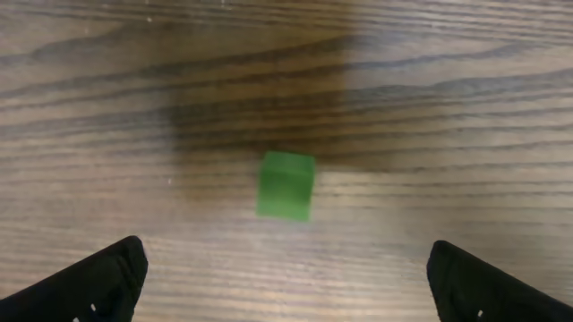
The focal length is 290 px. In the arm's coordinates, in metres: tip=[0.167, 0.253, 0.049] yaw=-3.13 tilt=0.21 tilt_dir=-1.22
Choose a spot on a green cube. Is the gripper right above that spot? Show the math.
Green cube: at (286, 186)
Where the gripper would land: (293, 200)
Offset right in the picture ≈ -0.003 m
Offset up in the picture ≈ 0.007 m
Picture right, in the arm's axes = (cos(yaw), sin(yaw)) = (cos(-3.13), sin(-3.13)) = (-1.000, -0.012)
Picture up, in the arm's axes = (-sin(yaw), cos(yaw)) = (0.012, -1.000)
Move = offset right × picture right + offset up × picture up = -0.003 × (-1.000, -0.012) + 0.007 × (0.012, -1.000) = (0.003, -0.007) m
New position = tip + move = (0.167, 0.253) + (0.003, -0.007) = (0.170, 0.246) m
Length of the move = √(0.003² + (-0.007)²) = 0.008 m
Lined up (within 0.02 m)? 0.008 < 0.02, so yes
